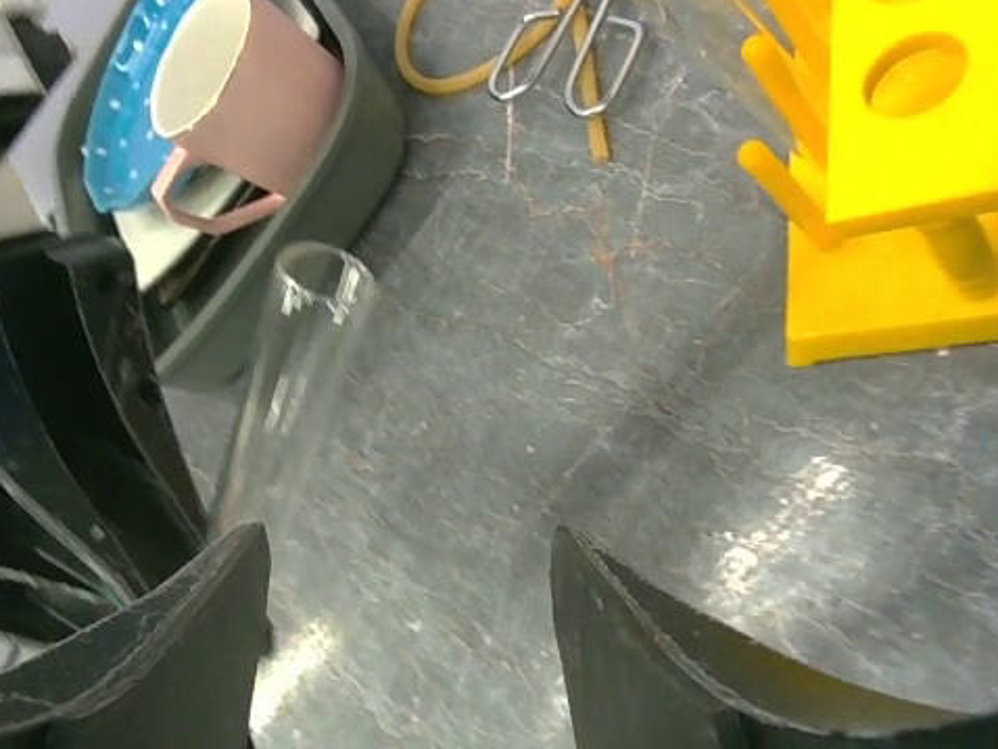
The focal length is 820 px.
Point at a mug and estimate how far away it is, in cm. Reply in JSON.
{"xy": [245, 97], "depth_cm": 38.3}
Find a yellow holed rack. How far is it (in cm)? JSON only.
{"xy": [913, 82], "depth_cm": 19.9}
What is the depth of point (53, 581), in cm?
21.6
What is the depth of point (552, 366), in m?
0.36
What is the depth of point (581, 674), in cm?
12.5
